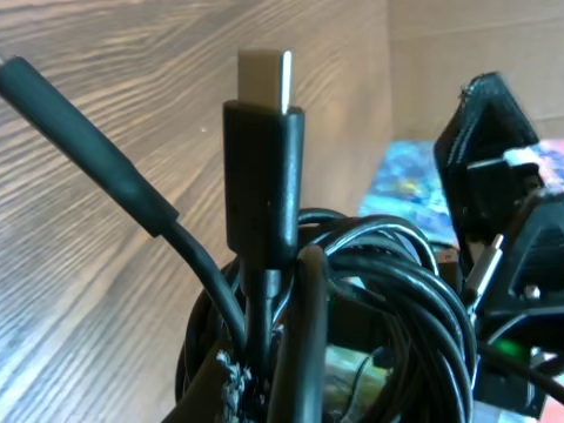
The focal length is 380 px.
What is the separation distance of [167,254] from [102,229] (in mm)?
54

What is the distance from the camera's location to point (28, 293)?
165 millimetres

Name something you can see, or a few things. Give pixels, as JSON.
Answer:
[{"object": "cables", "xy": [353, 306]}]

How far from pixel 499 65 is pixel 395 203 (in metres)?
0.383

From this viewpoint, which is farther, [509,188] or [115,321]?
[509,188]

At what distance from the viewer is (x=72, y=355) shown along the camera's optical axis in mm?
187

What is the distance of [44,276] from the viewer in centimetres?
17.0

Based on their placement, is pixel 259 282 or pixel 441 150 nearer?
pixel 259 282

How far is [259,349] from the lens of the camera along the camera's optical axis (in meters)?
0.090

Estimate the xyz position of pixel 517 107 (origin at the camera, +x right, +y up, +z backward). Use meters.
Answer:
(0.151, 0.067, -0.253)

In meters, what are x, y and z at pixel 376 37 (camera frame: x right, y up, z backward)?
(0.162, 0.302, -0.668)

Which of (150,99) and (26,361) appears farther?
(150,99)

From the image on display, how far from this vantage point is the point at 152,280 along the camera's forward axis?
0.234 metres

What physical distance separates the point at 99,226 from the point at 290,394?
16.8cm

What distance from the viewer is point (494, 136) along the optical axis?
26.8 cm

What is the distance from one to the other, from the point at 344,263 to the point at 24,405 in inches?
6.37

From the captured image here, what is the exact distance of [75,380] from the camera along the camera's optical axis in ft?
0.620

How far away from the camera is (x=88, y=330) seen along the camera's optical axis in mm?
194
